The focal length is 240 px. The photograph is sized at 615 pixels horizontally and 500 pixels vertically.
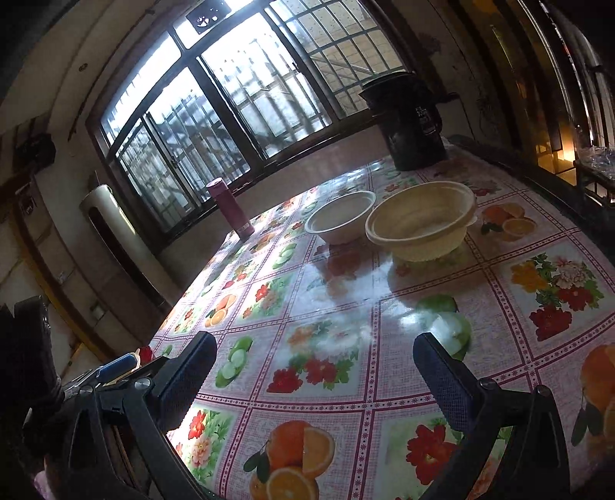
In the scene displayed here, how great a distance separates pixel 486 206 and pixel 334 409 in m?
0.32

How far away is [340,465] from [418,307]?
154mm

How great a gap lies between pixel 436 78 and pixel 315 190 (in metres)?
1.08

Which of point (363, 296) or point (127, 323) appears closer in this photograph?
point (363, 296)

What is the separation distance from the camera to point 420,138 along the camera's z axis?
45.0 centimetres

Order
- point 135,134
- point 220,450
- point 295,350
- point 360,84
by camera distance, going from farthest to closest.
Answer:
point 135,134
point 360,84
point 295,350
point 220,450

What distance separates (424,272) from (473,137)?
1.41m

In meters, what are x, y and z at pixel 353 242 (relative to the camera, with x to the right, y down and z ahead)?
(0.064, -0.035, 0.374)

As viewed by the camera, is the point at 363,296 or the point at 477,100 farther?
the point at 477,100

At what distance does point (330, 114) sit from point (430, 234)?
4.538ft

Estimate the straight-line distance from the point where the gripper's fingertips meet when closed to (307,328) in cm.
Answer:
14.2

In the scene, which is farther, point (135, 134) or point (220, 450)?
point (135, 134)

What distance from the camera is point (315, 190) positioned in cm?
76.4

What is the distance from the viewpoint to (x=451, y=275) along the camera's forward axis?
0.702 ft

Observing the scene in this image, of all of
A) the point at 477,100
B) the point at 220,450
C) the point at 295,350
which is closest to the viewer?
the point at 220,450

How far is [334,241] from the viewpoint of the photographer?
36.8cm

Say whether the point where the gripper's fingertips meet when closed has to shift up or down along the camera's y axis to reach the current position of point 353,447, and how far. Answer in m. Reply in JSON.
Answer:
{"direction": "down", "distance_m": 0.092}

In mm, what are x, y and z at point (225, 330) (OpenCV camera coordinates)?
(-145, 108, 359)

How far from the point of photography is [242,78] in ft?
3.86

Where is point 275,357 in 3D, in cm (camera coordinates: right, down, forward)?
(-4.4, 10.4, 25.1)

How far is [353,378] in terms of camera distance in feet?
0.59

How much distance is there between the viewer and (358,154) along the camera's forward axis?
126.4 cm

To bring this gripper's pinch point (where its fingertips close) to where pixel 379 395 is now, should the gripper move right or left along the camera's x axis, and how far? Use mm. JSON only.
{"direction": "right", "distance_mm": 49}

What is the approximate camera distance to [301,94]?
4.010ft

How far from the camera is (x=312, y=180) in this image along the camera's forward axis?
1407 millimetres

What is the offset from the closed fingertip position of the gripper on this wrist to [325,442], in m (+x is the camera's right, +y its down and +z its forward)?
(0.008, 0.096, 0.011)

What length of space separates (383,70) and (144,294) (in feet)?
8.73
